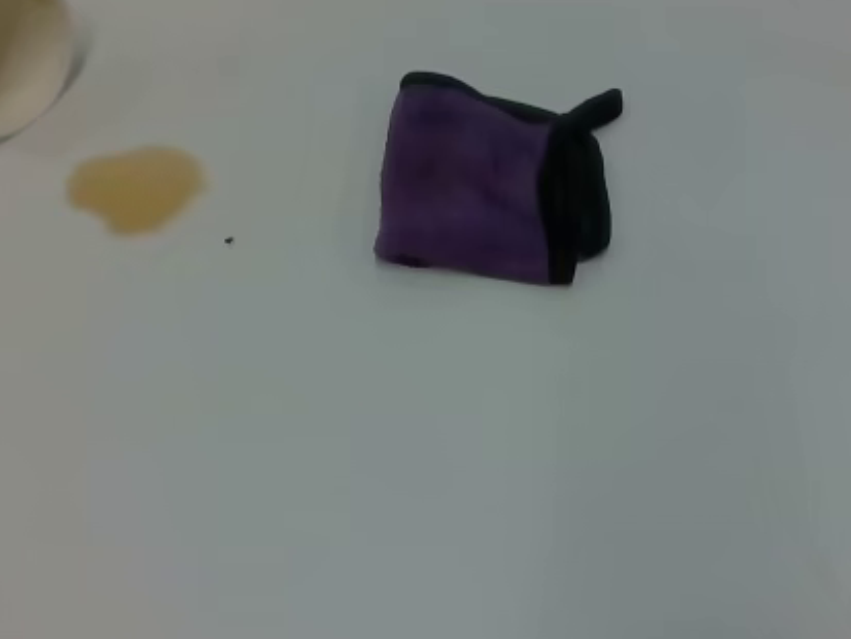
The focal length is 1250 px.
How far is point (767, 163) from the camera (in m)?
0.633
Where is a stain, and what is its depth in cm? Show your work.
Position in the image: (137, 190)
Endpoints: (74, 206), (203, 178)
Apparent span = √((203 - 74)² + (206 - 178)²) = 132 px
Actual span ≈ 6.3 cm
Distance = focal length × actual span / apparent span = 1250 × 6.3 / 132 = 59.7 cm
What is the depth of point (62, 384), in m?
0.555
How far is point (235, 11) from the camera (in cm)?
68.4
